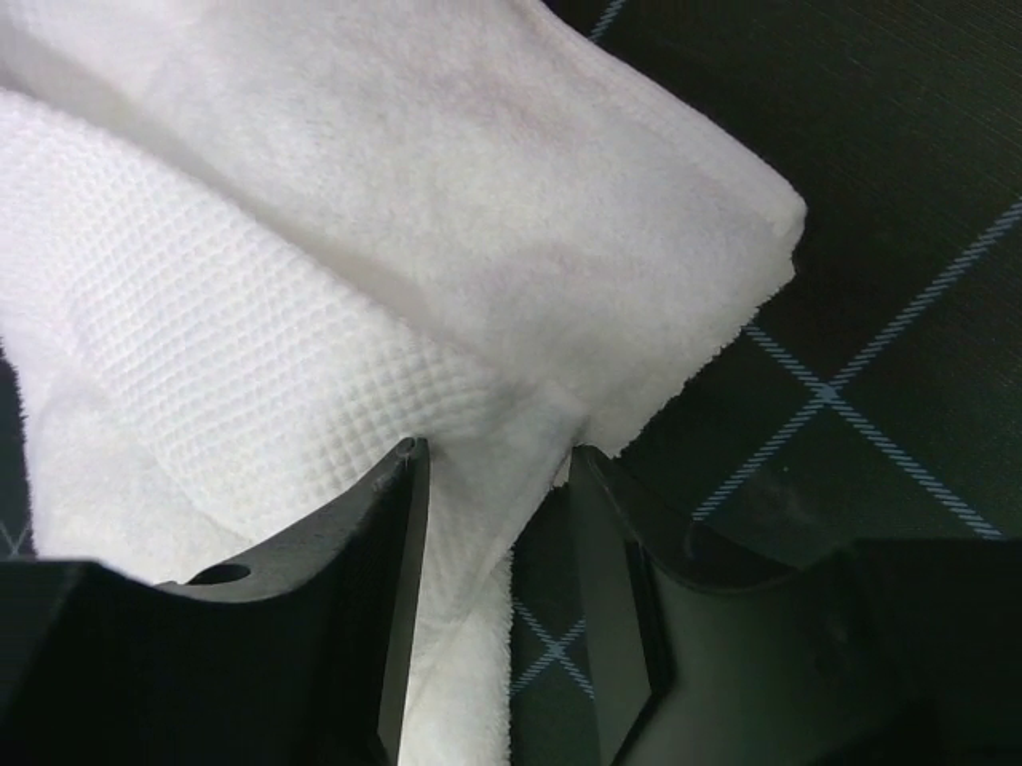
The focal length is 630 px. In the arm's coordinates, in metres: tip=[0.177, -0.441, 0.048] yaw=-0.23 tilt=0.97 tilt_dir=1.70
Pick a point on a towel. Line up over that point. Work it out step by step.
Towel: at (310, 232)
Going straight down, the gripper lands at: (514, 459)
Offset right in the image ~ -0.056 m
Offset up in the image ~ 0.060 m
Image right, in the arm's axes = (cos(yaw), sin(yaw)) = (cos(-0.23), sin(-0.23)) = (0.974, -0.228)
Image up, in the arm's axes = (-sin(yaw), cos(yaw)) = (0.228, 0.974)
Move = offset right * image right + offset up * image up = -0.056 * (0.974, -0.228) + 0.060 * (0.228, 0.974) = (-0.041, 0.071) m
Target = tip + move = (0.177, -0.441) + (-0.041, 0.071) = (0.136, -0.370) m
Length of the move = sqrt((-0.041)**2 + 0.071**2) = 0.082 m
Lined up already (within 0.02 m)? 0.082 >= 0.02, so no
